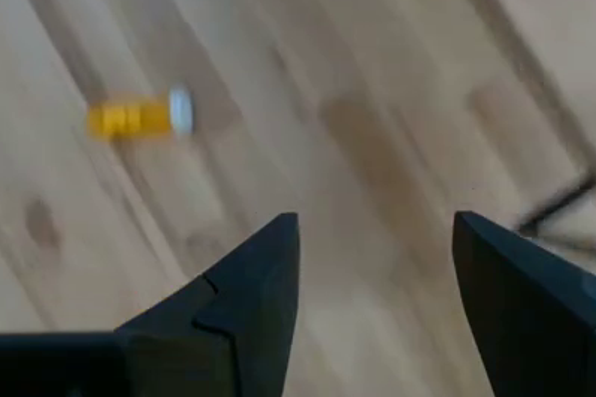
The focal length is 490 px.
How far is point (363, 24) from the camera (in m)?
0.343
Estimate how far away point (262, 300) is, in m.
0.070
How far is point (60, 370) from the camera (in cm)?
3.5
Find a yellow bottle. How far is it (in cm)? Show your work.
Pixel: (141, 118)
Endpoints: (86, 117), (191, 111)
Size in pixels = √((191 - 86)² + (117 - 111)²) = 105 px
Actual size ≈ 6.8 cm
Distance = focal length × actual size / size in pixels = 490 × 6.8 / 105 = 31.7 cm
